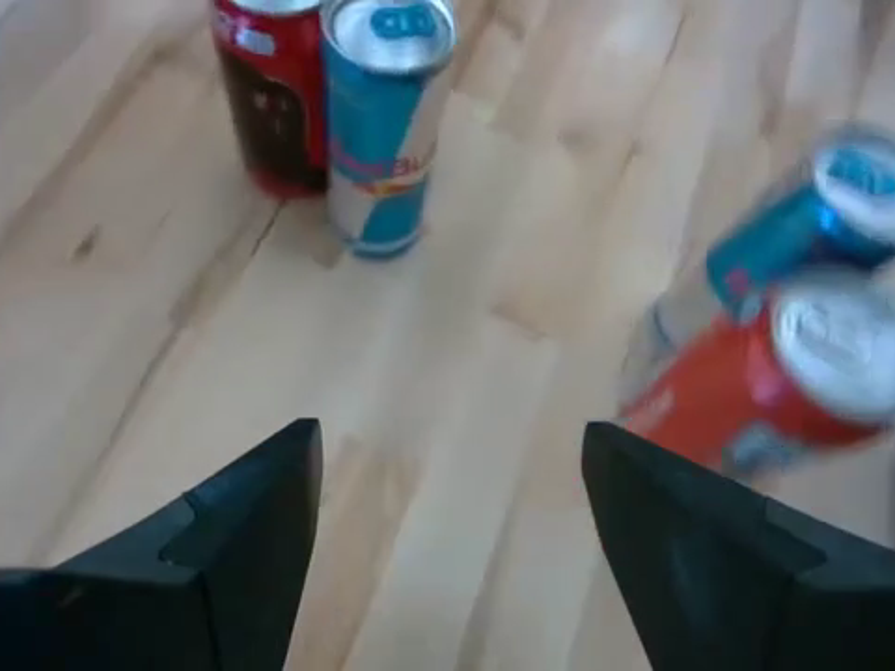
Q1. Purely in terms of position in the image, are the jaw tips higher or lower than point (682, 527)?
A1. Higher

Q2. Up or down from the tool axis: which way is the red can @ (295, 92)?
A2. up

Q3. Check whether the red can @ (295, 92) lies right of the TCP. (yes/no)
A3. No

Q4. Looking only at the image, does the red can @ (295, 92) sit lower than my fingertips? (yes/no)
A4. No

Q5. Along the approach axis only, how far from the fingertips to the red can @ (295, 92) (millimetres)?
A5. 195

